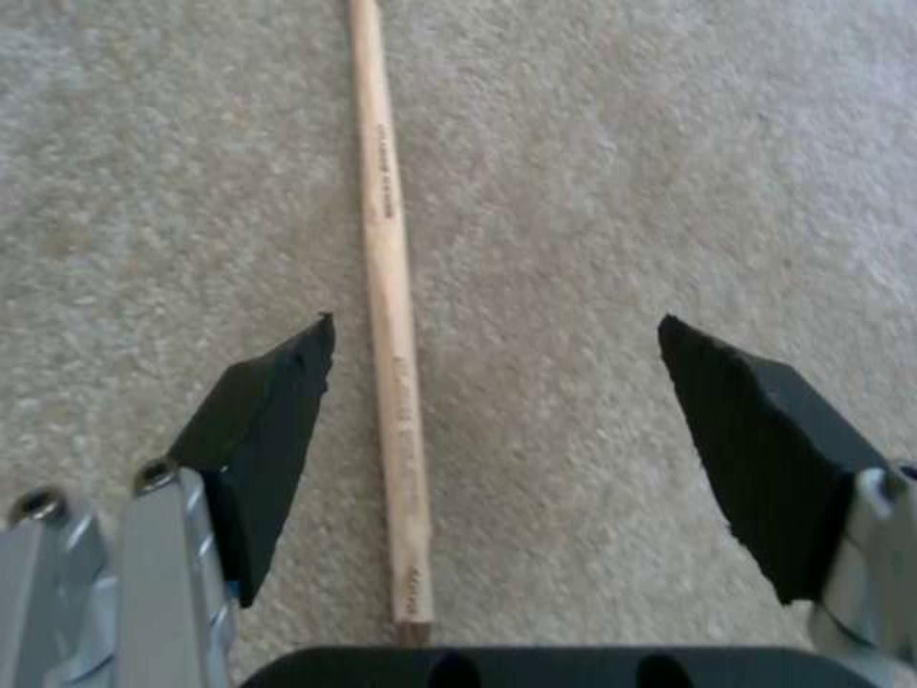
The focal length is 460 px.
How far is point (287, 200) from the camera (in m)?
0.191
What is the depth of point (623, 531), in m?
0.189
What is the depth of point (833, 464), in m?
0.076
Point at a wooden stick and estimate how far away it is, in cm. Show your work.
Pixel: (383, 211)
Opposite edges: (371, 323), (411, 320)
Apparent size = sqrt((411 - 371)^2 + (323 - 320)^2) = 40 px
Real size ≈ 1.6 cm
Distance = focal length * real size / apparent size = 460 * 1.6 / 40 = 18.4 cm
